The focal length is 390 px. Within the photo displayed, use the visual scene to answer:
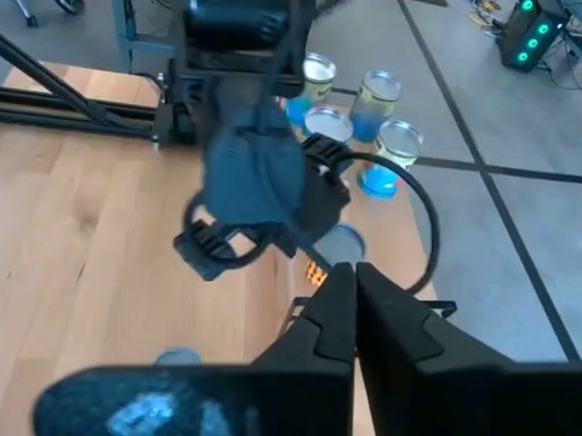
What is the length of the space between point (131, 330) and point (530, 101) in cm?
338.0

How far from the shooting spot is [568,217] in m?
2.20

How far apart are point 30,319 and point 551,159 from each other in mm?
2941

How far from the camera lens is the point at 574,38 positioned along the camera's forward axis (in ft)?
10.24

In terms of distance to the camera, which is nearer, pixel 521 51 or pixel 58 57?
pixel 58 57

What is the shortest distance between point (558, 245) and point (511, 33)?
2206 mm

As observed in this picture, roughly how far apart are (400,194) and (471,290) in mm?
1362

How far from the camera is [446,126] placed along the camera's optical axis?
2.49 m

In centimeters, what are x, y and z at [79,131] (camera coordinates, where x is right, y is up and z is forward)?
(-39.4, 16.2, 74.9)

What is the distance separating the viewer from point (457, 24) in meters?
3.54

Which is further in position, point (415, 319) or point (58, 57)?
point (58, 57)

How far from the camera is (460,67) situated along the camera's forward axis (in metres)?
3.05

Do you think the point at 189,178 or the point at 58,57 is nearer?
the point at 189,178

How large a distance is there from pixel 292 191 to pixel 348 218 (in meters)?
0.33

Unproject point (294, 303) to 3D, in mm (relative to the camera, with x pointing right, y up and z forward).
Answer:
(4, -95, 438)

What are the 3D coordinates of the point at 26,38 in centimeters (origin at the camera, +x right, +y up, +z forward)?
(-138.5, 94.4, 210.7)

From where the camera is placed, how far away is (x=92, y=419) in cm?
3.6

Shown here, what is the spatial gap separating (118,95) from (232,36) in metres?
0.68

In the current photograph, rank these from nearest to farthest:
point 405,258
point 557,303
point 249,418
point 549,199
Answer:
point 249,418 → point 405,258 → point 557,303 → point 549,199

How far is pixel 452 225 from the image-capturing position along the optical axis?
196.9 cm

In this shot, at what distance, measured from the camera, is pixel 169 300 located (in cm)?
59.1

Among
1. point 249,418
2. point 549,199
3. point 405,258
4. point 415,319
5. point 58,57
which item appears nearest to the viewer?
point 249,418

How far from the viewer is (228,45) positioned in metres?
0.25
